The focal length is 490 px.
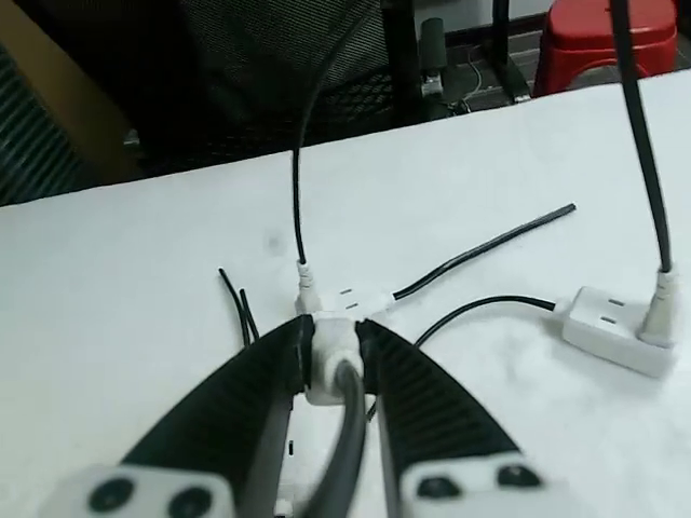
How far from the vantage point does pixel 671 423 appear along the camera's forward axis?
0.706 feet

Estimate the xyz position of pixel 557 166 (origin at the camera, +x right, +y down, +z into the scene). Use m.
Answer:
(0.154, -0.060, 0.347)

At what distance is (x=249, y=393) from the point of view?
102mm

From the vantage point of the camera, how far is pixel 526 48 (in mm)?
1762

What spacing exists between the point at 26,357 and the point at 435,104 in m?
0.598

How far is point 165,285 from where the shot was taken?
1.160ft

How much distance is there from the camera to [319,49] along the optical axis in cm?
67.5

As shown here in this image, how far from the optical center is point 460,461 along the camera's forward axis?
81mm

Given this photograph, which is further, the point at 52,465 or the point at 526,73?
the point at 526,73

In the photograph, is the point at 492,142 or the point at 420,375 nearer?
the point at 420,375

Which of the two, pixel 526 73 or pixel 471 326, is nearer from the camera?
pixel 471 326

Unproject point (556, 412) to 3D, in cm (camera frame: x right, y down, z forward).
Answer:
(10.1, 7.5, 23.0)

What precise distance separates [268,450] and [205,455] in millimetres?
15

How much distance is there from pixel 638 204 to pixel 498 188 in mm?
85

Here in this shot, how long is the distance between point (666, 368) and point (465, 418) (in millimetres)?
185

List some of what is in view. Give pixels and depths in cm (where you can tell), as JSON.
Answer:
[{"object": "outlet socket", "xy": [351, 299], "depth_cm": 29.9}, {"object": "red stool", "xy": [605, 39]}, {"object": "white plug", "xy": [330, 355], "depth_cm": 12.4}]

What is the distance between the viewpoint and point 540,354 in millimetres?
252

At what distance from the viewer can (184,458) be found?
8.2cm
